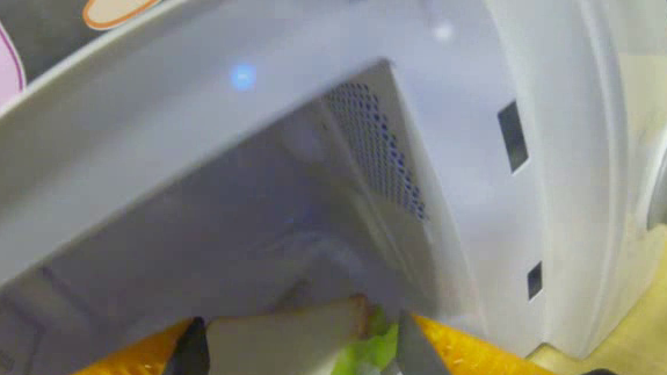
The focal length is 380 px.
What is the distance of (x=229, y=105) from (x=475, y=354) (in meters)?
0.11

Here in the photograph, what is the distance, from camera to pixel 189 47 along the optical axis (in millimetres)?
57

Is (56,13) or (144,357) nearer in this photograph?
(144,357)

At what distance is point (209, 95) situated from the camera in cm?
6.3

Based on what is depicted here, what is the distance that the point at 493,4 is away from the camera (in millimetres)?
79

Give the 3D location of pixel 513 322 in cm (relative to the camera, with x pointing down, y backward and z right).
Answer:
(7.1, -14.9, 8.5)

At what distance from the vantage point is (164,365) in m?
0.10

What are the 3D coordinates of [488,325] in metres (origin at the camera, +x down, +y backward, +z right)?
(0.070, -0.146, 0.071)

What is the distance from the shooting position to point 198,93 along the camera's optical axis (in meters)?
0.06

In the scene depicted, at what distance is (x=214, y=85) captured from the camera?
62 mm

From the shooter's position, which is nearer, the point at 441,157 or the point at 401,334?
the point at 441,157

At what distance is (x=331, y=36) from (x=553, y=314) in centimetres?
17.7

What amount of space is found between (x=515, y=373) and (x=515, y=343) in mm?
85

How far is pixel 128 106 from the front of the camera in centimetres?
5.7

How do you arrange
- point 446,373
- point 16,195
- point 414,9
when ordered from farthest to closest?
point 446,373, point 414,9, point 16,195

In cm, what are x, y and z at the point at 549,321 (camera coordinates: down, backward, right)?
(7.9, -15.9, 11.4)

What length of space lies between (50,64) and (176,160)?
43.0 cm

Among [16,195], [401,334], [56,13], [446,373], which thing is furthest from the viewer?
[56,13]

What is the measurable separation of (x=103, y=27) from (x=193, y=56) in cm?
41.5

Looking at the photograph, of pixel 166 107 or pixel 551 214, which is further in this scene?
pixel 551 214

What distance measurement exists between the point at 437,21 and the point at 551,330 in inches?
7.29

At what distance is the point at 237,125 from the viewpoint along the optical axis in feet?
0.22

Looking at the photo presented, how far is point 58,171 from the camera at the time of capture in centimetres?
5.5
